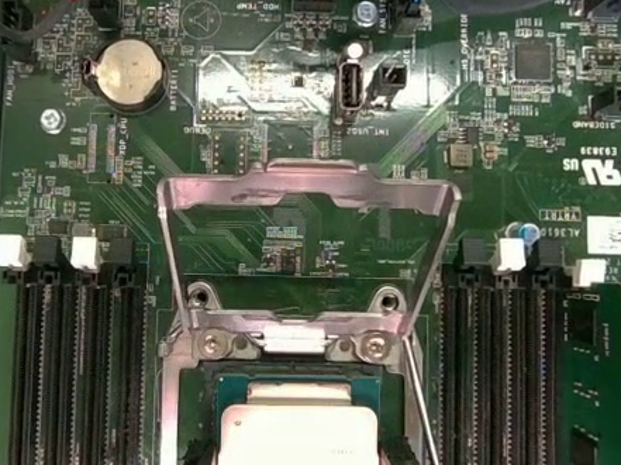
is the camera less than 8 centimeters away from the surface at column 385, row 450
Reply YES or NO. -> NO.
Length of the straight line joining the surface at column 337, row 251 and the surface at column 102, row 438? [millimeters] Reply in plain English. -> The surface at column 337, row 251 and the surface at column 102, row 438 are 87 millimeters apart.
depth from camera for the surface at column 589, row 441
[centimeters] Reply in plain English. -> Looking through the camera, the surface at column 589, row 441 is about 15.0 centimeters away.
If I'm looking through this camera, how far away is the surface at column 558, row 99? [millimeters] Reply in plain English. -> From where the picture was taken, the surface at column 558, row 99 is about 176 millimeters away.
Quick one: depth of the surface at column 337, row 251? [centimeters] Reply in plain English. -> In this image, the depth of the surface at column 337, row 251 is roughly 16.8 centimeters.
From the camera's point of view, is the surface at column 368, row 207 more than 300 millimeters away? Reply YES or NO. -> NO.
